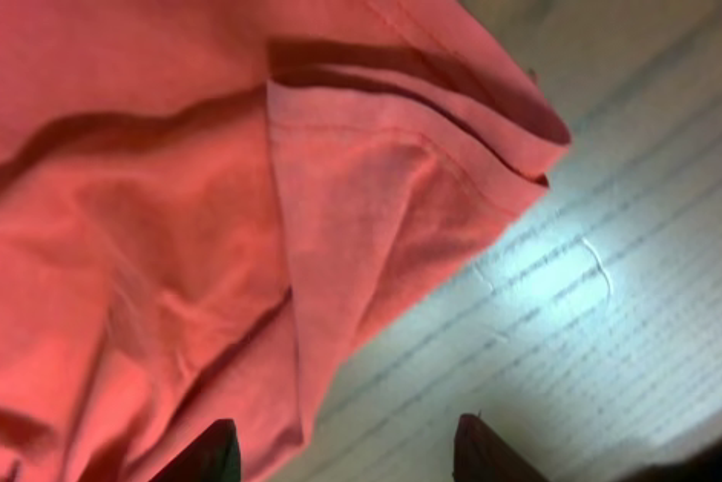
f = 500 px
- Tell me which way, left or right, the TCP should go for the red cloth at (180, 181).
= left
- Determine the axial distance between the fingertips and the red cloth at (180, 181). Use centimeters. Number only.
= 10.6
